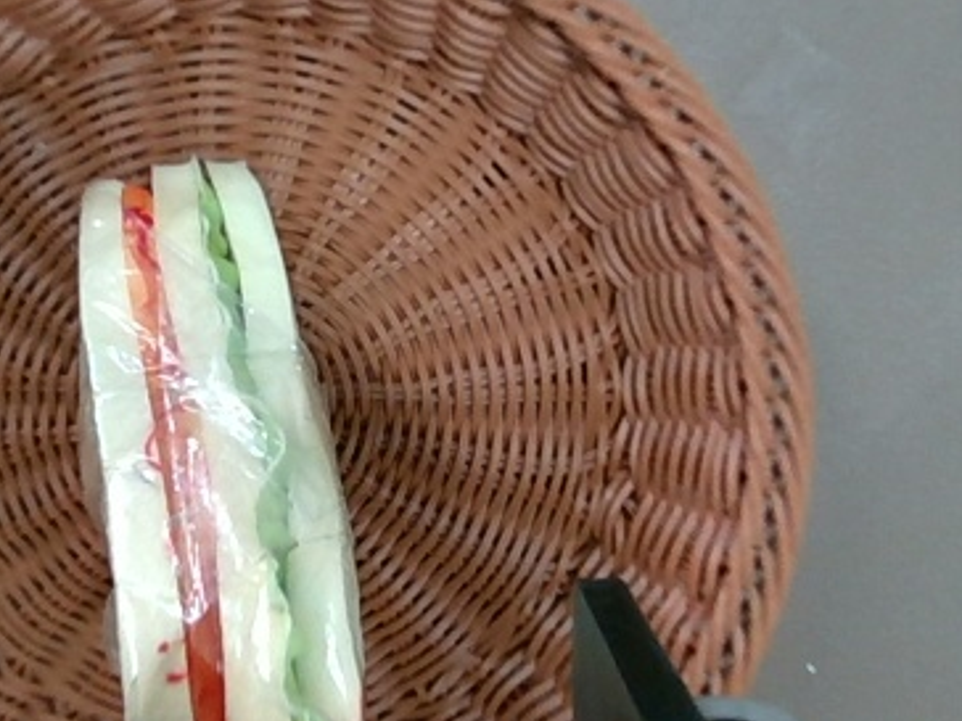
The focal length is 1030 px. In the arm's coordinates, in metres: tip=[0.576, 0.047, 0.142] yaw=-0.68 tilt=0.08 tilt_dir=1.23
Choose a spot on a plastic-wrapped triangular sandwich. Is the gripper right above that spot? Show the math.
Plastic-wrapped triangular sandwich: pixel (210, 489)
Where the gripper would land: (291, 438)
Error right in the picture: about -0.016 m
Error up in the picture: about -0.008 m
Picture right, in the arm's axes = (cos(yaw), sin(yaw)) = (cos(-0.68), sin(-0.68)) = (0.778, -0.629)
Picture up, in the arm's axes = (-sin(yaw), cos(yaw)) = (0.629, 0.778)
Move = error right * picture right + error up * picture up = -0.016 * (0.778, -0.629) + (-0.008) * (0.629, 0.778) = (-0.017, 0.004) m
Goal = tip + move = (0.576, 0.047) + (-0.017, 0.004) = (0.559, 0.051) m
Distance to move = sqrt((-0.017)^2 + 0.004^2) = 0.017 m
Lined up (within 0.02 m)? 0.017 < 0.02, so yes
